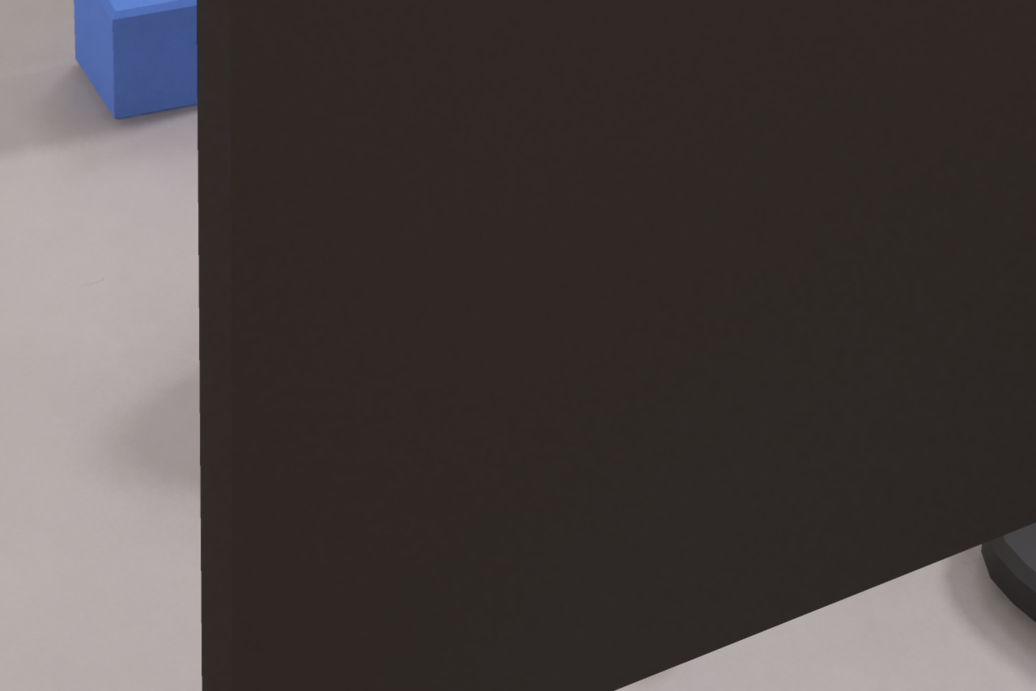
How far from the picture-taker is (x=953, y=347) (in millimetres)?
602

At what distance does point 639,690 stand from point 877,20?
0.20m

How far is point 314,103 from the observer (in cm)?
50.9

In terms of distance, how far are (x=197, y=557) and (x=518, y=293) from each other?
22.2cm

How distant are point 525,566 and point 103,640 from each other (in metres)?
0.18

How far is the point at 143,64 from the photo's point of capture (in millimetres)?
872

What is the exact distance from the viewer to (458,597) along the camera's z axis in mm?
568

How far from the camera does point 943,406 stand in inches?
23.90

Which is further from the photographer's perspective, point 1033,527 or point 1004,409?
point 1033,527

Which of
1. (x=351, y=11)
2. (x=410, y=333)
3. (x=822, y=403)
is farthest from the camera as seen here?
(x=822, y=403)

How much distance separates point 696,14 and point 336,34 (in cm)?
5.6

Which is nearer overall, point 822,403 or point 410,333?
point 410,333

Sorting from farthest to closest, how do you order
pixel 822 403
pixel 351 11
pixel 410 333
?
pixel 822 403
pixel 410 333
pixel 351 11

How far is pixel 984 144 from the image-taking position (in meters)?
0.58

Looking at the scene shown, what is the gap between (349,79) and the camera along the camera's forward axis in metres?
0.51

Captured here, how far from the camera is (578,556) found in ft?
1.90

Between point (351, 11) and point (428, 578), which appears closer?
point (351, 11)

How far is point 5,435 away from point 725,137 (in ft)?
0.87

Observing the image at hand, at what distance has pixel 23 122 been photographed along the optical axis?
877mm

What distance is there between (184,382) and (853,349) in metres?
0.24

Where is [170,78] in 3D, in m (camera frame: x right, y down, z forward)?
(-0.072, -0.056, 0.877)

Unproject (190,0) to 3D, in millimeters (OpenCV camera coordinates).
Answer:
(-68, -71, 870)

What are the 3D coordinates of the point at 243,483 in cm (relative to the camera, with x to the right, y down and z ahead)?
(-3.5, 1.8, 53.4)
